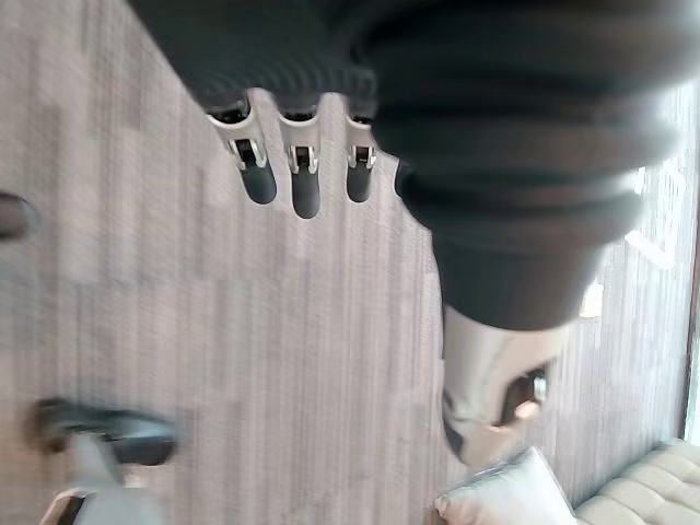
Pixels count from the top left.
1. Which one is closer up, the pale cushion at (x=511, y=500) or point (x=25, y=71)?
Point (x=25, y=71).
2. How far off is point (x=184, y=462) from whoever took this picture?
56.6cm.
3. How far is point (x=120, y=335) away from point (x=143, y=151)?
28.1cm.
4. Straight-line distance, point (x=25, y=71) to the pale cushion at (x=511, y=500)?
136.0cm.
